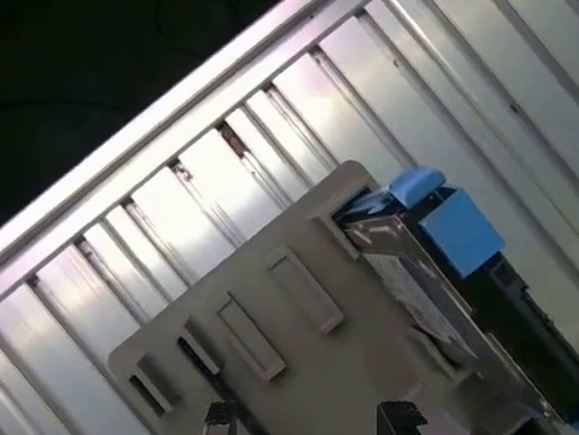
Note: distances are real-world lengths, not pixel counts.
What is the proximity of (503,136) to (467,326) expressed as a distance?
192 millimetres

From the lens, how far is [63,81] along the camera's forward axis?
1.135m

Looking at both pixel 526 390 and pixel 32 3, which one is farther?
pixel 32 3

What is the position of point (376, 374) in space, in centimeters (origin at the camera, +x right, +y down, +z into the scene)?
(5.5, 10.1, 33.9)

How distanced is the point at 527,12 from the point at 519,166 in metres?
0.105

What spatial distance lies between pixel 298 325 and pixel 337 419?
0.066 m

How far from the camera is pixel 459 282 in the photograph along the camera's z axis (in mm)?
195

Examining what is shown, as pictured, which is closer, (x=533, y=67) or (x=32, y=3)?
(x=533, y=67)

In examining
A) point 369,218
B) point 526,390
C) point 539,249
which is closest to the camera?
point 526,390

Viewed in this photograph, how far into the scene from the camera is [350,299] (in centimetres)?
33.9

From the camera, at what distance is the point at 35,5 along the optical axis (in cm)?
113.3

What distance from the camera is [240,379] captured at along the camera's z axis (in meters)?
0.335

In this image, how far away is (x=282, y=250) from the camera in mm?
329

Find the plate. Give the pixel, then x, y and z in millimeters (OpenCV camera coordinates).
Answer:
(253, 335), at (-23, 74, 329)

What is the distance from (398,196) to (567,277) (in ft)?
0.745

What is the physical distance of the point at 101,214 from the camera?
343 millimetres

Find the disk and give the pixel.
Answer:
[421,297]

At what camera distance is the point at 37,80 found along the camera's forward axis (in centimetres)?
113.3

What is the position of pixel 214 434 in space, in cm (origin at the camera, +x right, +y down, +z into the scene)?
(-1.9, 5.6, 13.4)
